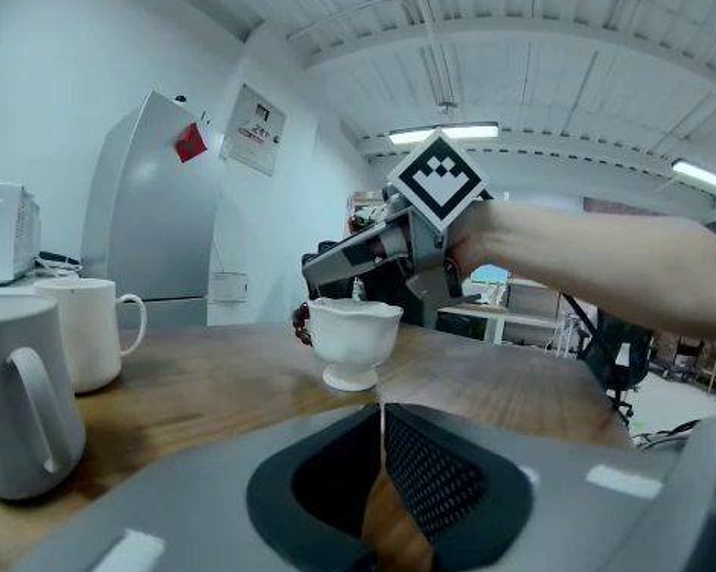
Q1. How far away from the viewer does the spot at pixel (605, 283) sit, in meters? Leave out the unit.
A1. 0.113

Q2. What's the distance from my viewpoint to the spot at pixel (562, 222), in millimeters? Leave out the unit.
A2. 135

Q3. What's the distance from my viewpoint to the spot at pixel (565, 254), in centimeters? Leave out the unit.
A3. 13.2

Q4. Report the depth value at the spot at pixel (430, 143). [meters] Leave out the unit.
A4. 0.154

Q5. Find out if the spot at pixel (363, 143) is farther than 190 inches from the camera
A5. Nope

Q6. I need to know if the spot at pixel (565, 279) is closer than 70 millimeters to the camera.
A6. Nope

